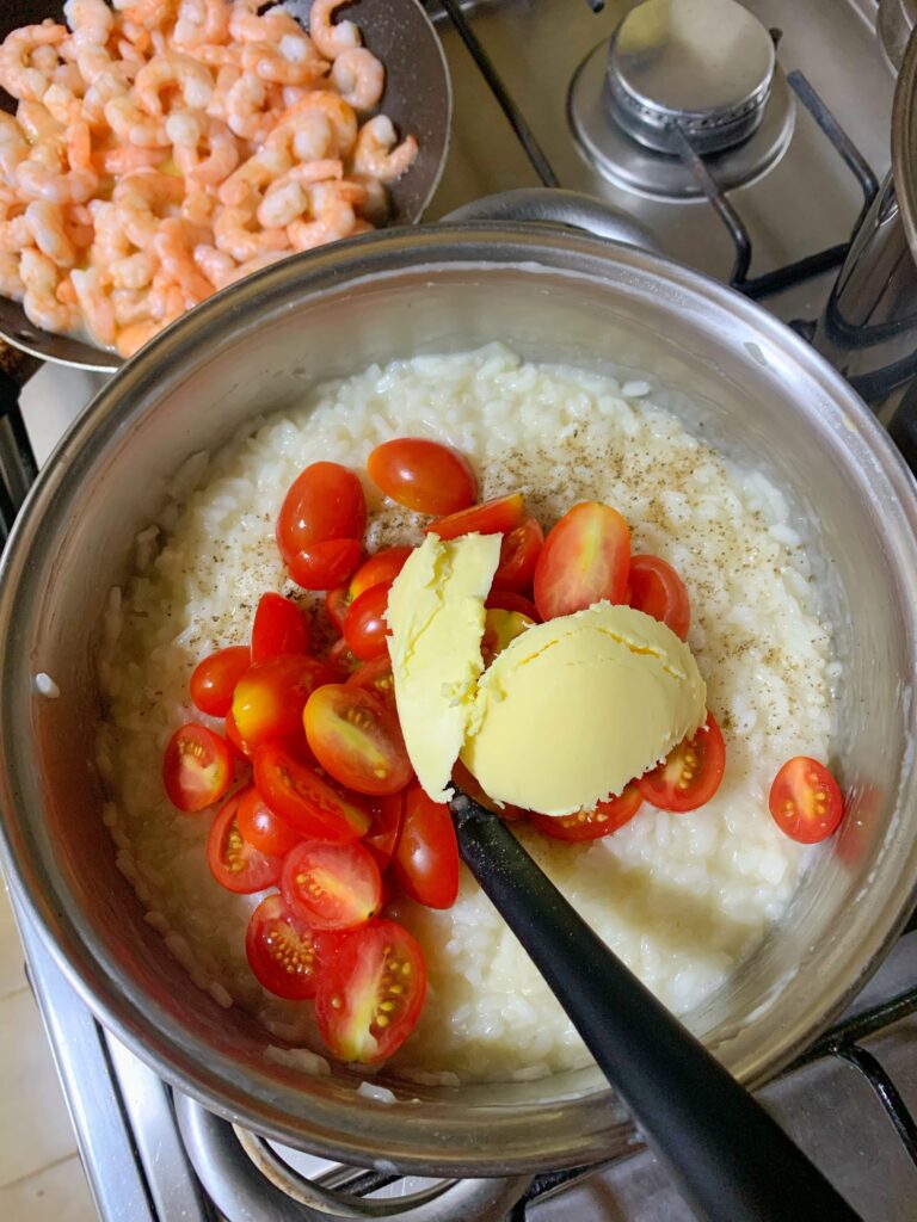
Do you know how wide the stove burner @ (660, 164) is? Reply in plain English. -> A grasp on the stove burner @ (660, 164) requires a jaw opening of about 0.081 m.
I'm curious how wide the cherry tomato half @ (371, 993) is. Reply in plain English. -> Edge to edge, the cherry tomato half @ (371, 993) spans 0.028 m.
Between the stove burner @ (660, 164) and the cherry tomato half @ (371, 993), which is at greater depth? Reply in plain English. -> Ranking the stove burner @ (660, 164) and the cherry tomato half @ (371, 993) by depth, the farther comes out as the stove burner.
